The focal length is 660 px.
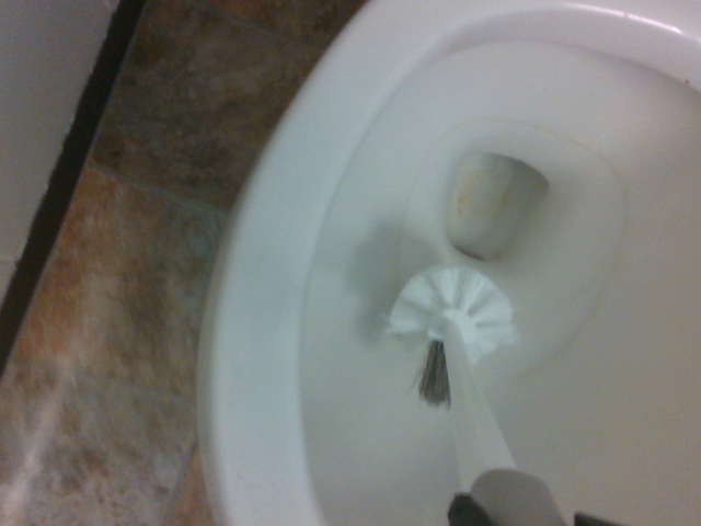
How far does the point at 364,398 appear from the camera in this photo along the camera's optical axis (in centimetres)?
43.0

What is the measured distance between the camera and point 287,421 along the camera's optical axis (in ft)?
0.958

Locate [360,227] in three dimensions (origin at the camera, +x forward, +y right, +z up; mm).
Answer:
(432, 6, 19)

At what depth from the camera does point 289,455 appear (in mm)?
290

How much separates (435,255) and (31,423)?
0.407 m

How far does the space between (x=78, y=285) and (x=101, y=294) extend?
0.87 inches

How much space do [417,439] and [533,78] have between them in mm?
245

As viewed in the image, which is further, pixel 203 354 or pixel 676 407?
pixel 676 407

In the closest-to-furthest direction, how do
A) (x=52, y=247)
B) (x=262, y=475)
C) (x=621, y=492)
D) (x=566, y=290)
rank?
(x=262, y=475) < (x=621, y=492) < (x=566, y=290) < (x=52, y=247)

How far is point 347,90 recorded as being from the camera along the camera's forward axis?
31.0 centimetres

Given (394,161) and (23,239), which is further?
(23,239)

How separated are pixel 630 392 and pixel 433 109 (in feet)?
0.747

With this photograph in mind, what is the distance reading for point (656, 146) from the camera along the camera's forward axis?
1.467 feet

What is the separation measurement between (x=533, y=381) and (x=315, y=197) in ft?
0.839

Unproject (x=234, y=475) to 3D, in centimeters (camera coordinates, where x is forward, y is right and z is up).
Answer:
(28.4, -5.0, -9.3)

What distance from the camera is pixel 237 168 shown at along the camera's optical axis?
0.654 m

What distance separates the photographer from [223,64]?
0.657 m

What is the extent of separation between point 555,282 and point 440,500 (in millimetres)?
192

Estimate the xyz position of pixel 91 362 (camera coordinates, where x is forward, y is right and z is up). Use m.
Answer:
(0.626, -0.243, -0.100)

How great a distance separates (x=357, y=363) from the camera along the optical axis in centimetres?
43.2

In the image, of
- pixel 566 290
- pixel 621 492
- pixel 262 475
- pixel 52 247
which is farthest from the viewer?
pixel 52 247

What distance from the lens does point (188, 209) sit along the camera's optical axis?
0.642m

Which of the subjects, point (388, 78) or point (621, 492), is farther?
point (621, 492)
